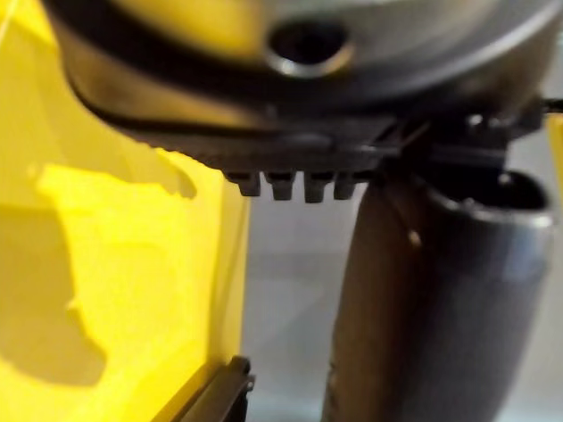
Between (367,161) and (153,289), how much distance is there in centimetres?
16.7

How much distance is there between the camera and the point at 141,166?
163 mm

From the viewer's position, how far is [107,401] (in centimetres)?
13.7

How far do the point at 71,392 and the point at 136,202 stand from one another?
0.095m

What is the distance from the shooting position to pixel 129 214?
0.153 m

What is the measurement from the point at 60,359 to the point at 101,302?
0.028 metres

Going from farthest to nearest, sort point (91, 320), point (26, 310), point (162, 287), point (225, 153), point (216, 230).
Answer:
point (216, 230)
point (162, 287)
point (91, 320)
point (26, 310)
point (225, 153)

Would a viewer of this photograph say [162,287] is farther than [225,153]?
Yes

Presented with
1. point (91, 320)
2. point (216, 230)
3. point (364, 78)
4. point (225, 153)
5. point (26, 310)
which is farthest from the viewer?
point (216, 230)

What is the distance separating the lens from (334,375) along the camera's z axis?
7.5 centimetres

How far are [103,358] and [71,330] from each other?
0.093 ft

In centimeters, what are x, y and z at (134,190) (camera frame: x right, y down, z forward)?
(-8.4, -1.1, 15.8)

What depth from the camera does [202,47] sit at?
0.140 feet

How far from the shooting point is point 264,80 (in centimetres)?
4.4

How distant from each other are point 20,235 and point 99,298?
0.050m

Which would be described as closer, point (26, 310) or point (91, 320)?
point (26, 310)

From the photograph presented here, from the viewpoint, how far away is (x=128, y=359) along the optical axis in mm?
153

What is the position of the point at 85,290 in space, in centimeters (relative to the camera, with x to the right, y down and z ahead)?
(-8.9, 3.6, 12.4)

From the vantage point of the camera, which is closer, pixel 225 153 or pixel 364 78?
pixel 364 78

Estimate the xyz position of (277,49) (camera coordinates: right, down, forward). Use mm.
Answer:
(-1, -25, 42)

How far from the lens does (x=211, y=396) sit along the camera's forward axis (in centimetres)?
23.3

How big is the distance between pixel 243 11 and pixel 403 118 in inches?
1.19

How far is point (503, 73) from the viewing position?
4.3 centimetres
